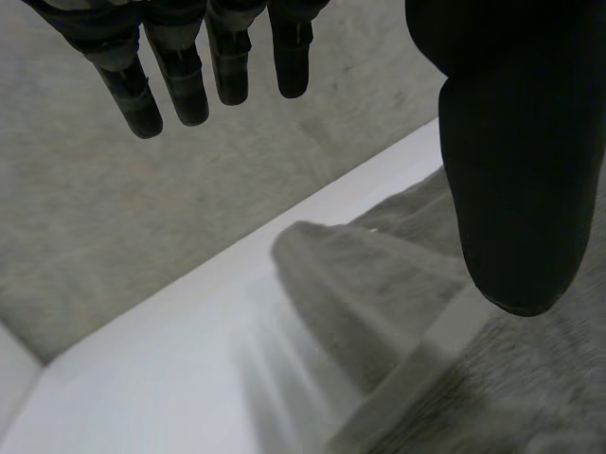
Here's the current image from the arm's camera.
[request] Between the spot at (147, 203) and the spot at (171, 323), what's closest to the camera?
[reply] The spot at (171, 323)
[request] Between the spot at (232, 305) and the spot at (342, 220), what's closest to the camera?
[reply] The spot at (232, 305)
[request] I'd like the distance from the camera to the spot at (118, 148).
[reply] 58.3 centimeters
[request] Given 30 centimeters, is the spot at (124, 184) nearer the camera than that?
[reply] Nope
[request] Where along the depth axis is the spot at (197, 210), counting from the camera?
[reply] 63.9 centimeters
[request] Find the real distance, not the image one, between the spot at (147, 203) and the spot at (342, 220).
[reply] 32.6 centimeters
